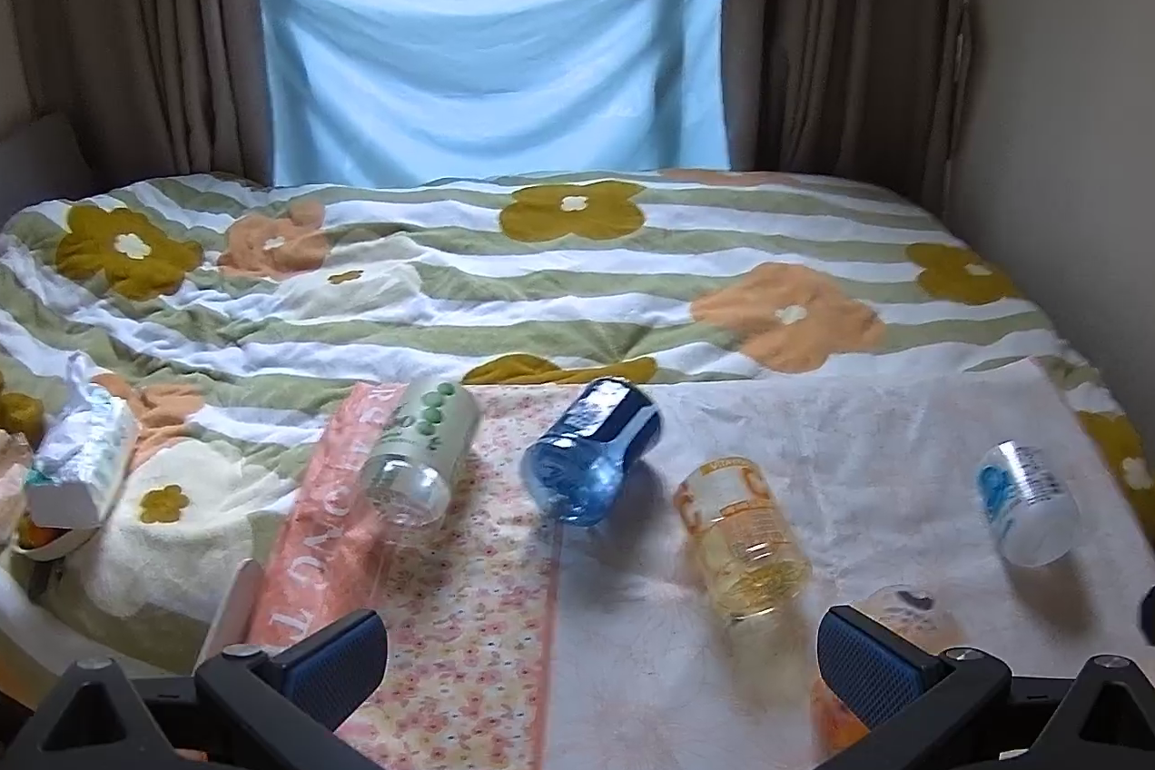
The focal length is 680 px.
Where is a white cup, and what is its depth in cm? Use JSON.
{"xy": [1026, 500], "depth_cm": 37.3}
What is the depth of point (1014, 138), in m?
1.072
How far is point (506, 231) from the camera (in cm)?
111.9
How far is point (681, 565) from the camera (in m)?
0.412
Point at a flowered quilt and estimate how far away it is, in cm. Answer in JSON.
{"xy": [470, 294], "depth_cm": 99.7}
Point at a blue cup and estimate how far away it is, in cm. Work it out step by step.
Pixel: (593, 450)
Opposite edges: (541, 509), (649, 397)
Span in pixels = √((649 − 541)² + (509 − 397)²) = 156 px
True span ≈ 10.0 cm
Distance from the camera = focal length × true span / span in pixels = 680 × 10.0 / 156 = 43.6 cm
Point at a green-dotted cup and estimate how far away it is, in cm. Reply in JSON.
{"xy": [420, 449], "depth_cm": 40.9}
